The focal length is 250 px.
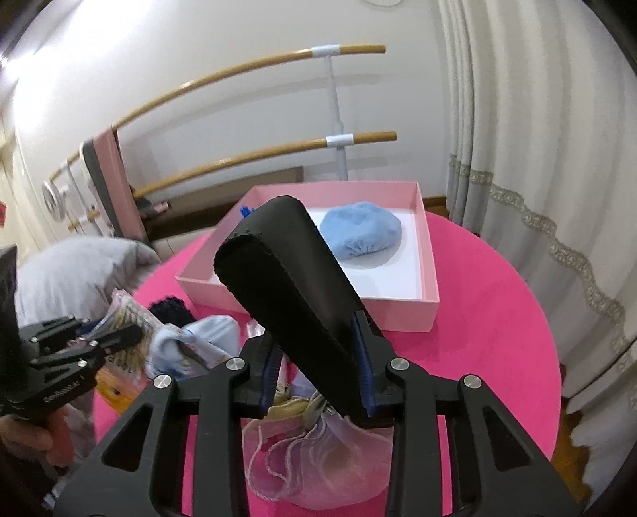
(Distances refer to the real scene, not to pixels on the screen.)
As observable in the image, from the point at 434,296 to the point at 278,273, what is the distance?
0.17m

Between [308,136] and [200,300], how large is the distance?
4.722 ft

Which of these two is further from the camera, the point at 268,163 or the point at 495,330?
the point at 268,163

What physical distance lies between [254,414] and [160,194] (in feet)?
6.38

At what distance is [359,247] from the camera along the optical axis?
0.30 m

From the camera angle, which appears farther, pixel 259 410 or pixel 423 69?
pixel 423 69

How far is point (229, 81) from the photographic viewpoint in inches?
44.67

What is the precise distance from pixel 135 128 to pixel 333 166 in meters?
1.47

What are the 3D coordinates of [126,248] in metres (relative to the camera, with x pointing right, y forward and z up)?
(-0.589, 0.606, 0.030)

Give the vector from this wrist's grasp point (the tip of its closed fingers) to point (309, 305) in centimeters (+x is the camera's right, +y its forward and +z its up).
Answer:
(-0.3, -3.8, 1.9)

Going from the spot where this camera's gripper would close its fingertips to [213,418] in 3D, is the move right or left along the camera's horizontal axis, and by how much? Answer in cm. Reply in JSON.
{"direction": "left", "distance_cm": 2.9}

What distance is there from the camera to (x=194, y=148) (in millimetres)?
1393

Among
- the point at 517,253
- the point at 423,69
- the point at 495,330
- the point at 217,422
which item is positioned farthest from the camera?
the point at 423,69

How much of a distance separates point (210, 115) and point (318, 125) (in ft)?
2.29

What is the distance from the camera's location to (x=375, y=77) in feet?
4.02

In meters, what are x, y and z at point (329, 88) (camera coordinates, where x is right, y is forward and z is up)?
(0.079, 1.045, 0.874)

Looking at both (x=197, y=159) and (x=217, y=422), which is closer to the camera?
(x=217, y=422)

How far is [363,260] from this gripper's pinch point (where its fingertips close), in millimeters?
189

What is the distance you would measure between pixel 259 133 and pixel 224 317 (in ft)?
4.88

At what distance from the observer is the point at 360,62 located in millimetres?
1151

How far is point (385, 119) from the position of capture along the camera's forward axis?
141.9cm

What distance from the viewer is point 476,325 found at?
0.20 m

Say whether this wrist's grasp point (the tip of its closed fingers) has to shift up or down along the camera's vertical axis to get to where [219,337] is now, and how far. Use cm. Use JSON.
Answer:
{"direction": "down", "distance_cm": 3.1}

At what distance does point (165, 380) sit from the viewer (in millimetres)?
65

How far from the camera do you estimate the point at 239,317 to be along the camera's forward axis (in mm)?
262

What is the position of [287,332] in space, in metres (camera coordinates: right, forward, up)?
(-0.011, 0.096, -0.030)

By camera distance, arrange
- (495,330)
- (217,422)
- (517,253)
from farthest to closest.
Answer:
(517,253) > (495,330) > (217,422)
